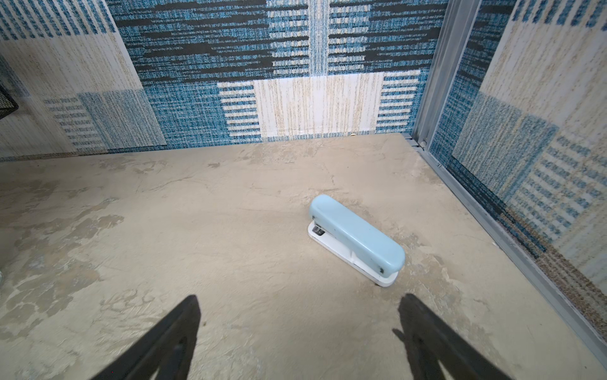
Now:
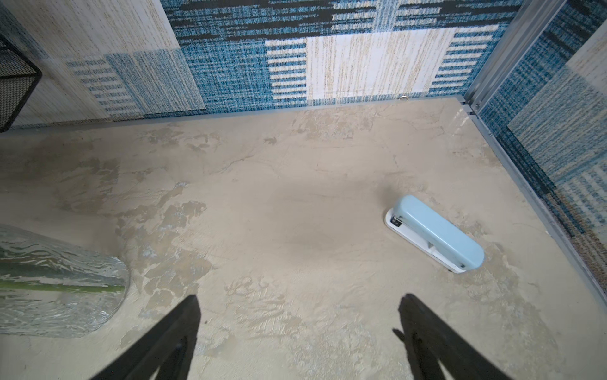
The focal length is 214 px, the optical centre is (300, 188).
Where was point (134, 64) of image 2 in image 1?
[102, 102]
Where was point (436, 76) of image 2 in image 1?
[379, 115]
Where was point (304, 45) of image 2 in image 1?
[252, 86]
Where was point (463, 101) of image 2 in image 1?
[409, 137]
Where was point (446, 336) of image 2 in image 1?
on the gripper
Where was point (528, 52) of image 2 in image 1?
[451, 89]
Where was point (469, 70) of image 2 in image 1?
[407, 110]
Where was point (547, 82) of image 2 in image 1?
[470, 108]
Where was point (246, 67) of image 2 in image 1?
[202, 106]
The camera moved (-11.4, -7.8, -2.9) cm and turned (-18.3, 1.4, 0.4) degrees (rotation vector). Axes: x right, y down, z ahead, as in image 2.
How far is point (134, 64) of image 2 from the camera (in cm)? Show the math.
Match in image 1: (102, 102)
Lens distortion: small, but non-square pixels can throw off triangulation
Depth by eye: about 37.0 cm
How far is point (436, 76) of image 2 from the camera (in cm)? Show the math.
Match in image 1: (379, 115)
Lens distortion: small, but non-square pixels can throw off triangulation
Depth by eye: about 42.5 cm
